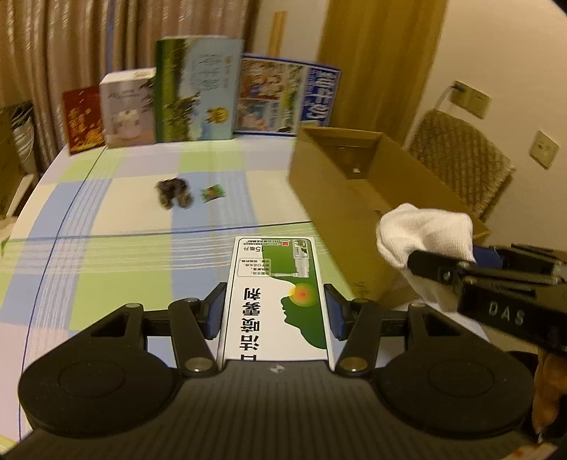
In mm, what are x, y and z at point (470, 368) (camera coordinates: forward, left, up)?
(47, -50, -37)

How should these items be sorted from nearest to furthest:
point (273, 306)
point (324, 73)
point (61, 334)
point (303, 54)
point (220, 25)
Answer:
point (273, 306), point (61, 334), point (324, 73), point (303, 54), point (220, 25)

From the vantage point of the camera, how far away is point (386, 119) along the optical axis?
0.91 m

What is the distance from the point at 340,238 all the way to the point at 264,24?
1197 millimetres

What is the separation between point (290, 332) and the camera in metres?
0.11

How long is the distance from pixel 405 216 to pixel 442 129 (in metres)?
0.81

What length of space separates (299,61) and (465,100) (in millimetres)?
615

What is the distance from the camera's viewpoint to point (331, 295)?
0.12 meters

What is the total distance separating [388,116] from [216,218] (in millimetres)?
815

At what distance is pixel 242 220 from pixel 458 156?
29.60 inches

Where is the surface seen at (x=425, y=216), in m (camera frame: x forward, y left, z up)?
(0.188, -0.118, 0.007)

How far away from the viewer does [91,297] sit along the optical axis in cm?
28.1

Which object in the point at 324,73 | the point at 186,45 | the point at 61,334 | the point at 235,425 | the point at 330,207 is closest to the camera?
the point at 235,425

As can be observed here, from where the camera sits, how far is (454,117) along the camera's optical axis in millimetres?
715

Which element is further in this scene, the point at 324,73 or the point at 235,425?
the point at 324,73

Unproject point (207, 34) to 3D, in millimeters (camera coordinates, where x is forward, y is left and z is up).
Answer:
(1134, 380, 1042)

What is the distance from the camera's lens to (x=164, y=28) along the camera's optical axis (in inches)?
40.19

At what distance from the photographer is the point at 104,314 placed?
0.27 m

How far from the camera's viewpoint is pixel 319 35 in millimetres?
643

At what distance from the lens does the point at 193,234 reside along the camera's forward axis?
403 millimetres

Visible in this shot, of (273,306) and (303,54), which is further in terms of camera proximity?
(303,54)

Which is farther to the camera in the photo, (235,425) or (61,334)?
(61,334)

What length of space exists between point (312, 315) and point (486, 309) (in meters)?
0.10
